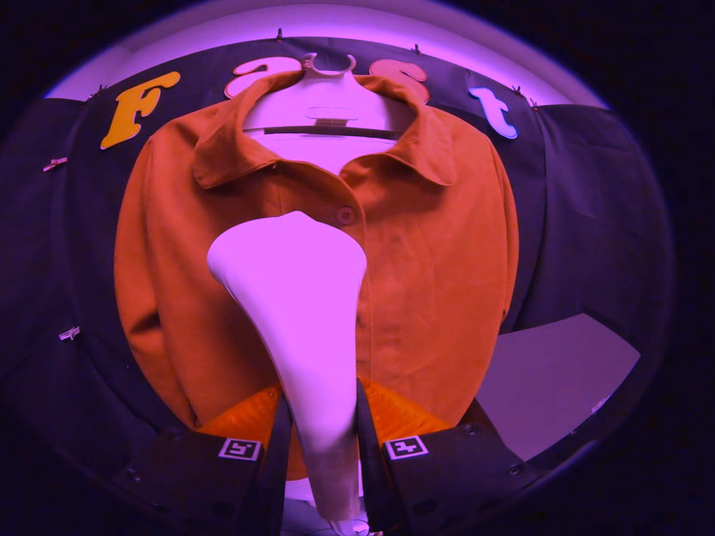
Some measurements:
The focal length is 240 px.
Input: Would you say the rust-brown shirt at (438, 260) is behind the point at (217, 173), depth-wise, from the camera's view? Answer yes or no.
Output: yes
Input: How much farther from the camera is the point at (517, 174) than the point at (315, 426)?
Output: about 0.626 m
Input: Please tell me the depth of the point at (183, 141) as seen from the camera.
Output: about 0.150 m
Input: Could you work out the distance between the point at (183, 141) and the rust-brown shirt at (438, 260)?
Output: about 0.259 m
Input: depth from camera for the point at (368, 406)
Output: about 0.101 m
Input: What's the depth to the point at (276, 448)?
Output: about 0.061 m
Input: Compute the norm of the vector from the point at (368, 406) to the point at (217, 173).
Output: about 0.188 m
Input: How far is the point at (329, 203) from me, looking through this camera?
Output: about 0.156 m
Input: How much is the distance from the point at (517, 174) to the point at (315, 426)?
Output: about 1.029 m
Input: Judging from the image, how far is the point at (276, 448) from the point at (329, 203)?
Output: about 0.157 m
